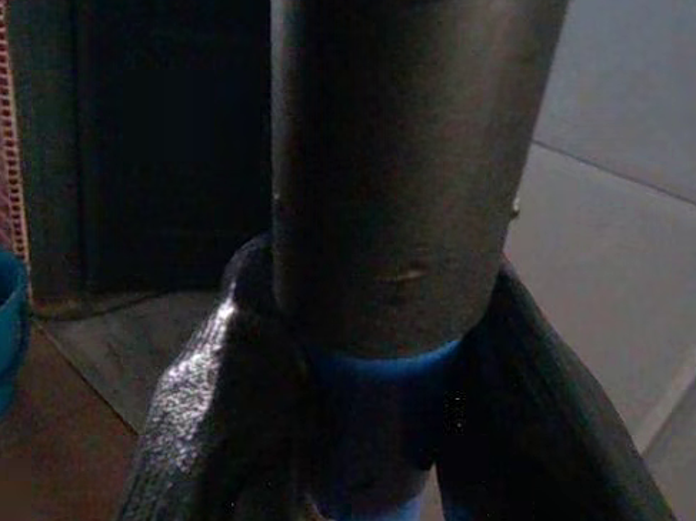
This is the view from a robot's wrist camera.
Comparing the spot at pixel (636, 176) and the spot at pixel (96, 42), the more distant object is the spot at pixel (96, 42).
The range from the camera to the spot at pixel (12, 177) is 102.8 cm.
The spot at pixel (402, 466) and the spot at pixel (613, 299) differ in depth, and the closer of them is the spot at pixel (402, 466).
From where the picture was taken, the spot at pixel (445, 414) is about 7.5 cm away.
In camera coordinates, the spot at pixel (379, 480) has a depth of 8.0 cm.
